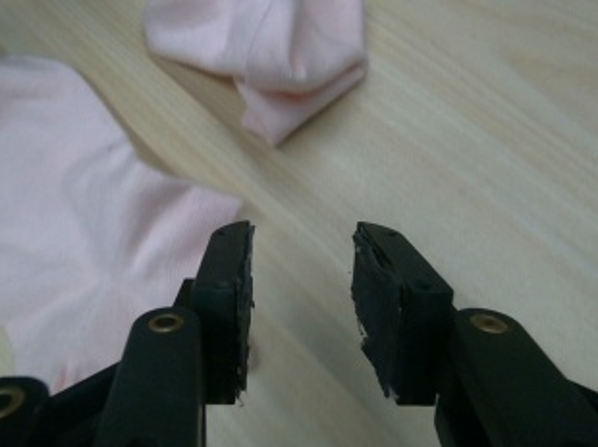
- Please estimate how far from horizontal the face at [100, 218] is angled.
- 38 deg
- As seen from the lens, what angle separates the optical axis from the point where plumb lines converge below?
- 19 deg
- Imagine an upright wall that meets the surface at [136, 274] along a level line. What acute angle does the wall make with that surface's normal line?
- 26 deg
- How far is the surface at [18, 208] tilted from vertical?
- 84 deg
